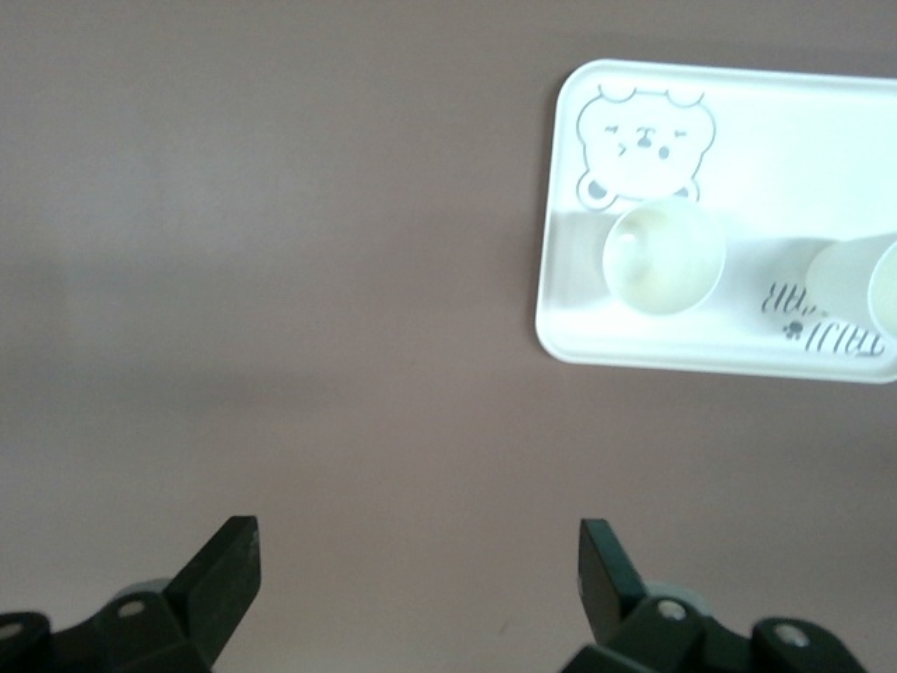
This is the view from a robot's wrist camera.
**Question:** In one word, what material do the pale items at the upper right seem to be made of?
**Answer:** Plastic

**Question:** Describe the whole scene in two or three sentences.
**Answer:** A white tray with a cartoon bear face printed on it lies on a plain, brownish-grey surface, holding two pale cups. The tray is at the upper right and runs off the edge of the photo. Two black gripper fingers reach in from the bottom, and the rest of the surface is bare.

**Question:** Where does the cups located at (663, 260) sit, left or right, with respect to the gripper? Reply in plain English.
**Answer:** Right, judging by the image.

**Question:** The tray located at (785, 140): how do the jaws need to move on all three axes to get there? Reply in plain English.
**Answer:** I'd say 258 mm to the right, 191 mm up and 255 mm forward.

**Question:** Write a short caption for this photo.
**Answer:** Gripper near a tray of cups

